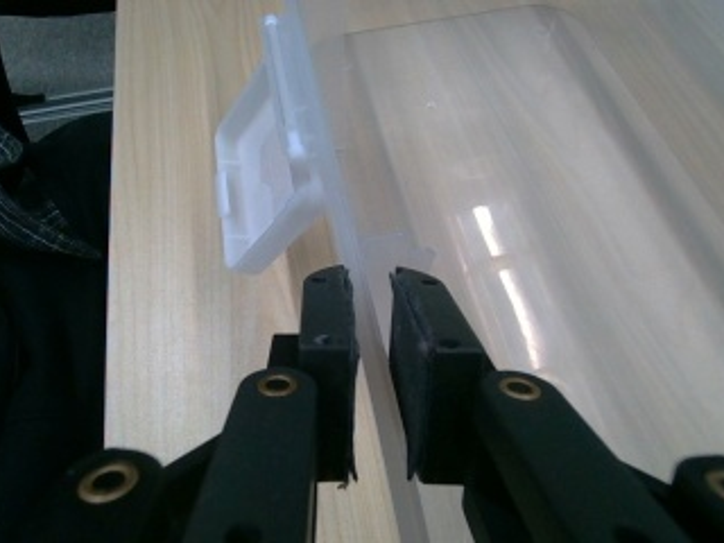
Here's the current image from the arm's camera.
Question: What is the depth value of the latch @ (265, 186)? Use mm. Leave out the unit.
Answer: 173

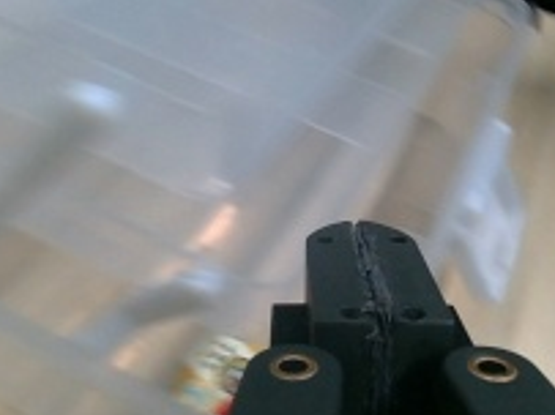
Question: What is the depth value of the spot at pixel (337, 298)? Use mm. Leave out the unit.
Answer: 86

